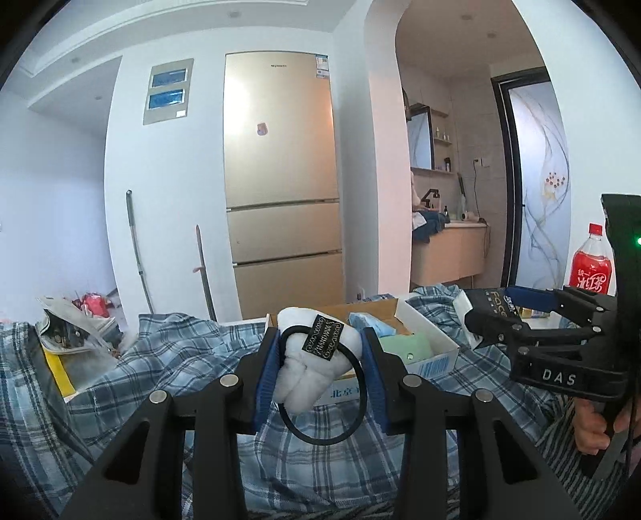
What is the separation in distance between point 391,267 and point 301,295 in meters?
0.569

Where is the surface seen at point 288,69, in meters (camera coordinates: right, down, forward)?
(-0.153, -0.970, 0.886)

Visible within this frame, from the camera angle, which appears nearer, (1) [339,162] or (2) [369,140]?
(2) [369,140]

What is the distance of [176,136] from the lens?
3.974 ft

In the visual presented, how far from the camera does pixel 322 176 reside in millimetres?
1079

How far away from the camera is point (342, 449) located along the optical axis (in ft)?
0.614

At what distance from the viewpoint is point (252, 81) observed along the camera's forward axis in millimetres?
859

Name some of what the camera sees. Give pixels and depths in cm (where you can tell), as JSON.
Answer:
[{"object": "green pouch", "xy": [408, 348], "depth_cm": 30.4}, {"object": "white plush hair tie", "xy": [316, 367]}]

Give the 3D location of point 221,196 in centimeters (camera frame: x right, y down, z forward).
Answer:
(-62.0, -46.2, 141.4)

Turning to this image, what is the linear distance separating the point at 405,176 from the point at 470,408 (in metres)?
1.437

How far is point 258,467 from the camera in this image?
15.6 cm

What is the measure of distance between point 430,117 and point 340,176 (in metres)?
1.064

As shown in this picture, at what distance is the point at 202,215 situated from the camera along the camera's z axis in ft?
4.594

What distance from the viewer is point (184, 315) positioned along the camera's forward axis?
0.405m

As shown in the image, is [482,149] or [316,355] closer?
[316,355]

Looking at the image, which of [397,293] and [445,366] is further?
[397,293]

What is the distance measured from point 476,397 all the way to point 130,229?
5.866 ft

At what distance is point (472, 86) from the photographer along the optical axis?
4.767 feet
